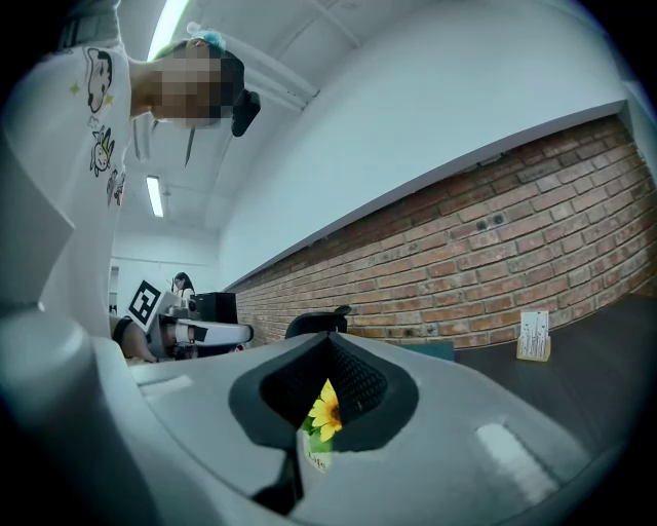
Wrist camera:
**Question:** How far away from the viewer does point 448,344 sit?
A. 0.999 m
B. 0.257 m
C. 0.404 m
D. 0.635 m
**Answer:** C

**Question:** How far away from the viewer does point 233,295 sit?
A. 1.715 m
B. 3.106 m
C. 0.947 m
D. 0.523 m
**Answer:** A

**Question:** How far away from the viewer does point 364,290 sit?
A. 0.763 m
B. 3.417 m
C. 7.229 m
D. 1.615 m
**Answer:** A

